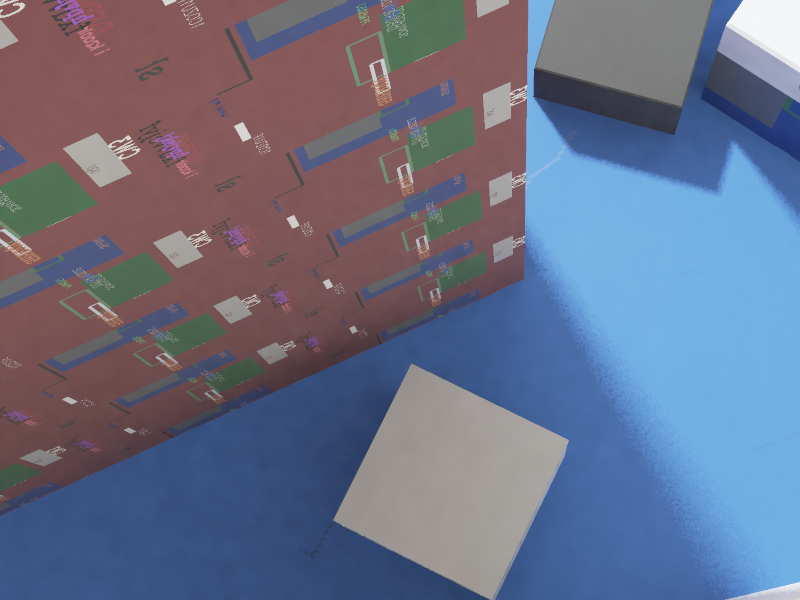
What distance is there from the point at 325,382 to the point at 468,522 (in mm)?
61

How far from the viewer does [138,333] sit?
12.26 inches

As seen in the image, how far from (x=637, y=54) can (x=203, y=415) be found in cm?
12.8

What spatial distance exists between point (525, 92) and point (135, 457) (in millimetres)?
181

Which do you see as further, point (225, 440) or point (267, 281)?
point (225, 440)

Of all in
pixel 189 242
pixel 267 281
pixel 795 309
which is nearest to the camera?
pixel 189 242

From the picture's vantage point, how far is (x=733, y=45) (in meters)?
0.382

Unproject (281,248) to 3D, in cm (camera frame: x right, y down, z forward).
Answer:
(-2.0, -0.9, 29.9)

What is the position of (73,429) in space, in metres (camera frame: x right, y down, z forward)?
(-0.066, 0.026, 0.363)

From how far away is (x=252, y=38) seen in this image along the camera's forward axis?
205 millimetres

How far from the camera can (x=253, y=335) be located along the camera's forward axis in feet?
1.157

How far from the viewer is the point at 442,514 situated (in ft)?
1.236

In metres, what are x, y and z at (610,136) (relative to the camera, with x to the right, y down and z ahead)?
(0.050, -0.039, 0.427)

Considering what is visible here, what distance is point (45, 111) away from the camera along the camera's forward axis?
0.652 feet

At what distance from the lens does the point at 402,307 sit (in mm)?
390

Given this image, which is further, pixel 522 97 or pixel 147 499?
pixel 147 499

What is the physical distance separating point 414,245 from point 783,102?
103 mm

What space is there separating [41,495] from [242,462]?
1.86 inches

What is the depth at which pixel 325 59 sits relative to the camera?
0.727 ft

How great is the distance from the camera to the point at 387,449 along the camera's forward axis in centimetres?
38.0

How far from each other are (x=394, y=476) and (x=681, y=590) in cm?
7.6

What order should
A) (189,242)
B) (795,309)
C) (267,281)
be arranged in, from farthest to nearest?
(795,309)
(267,281)
(189,242)
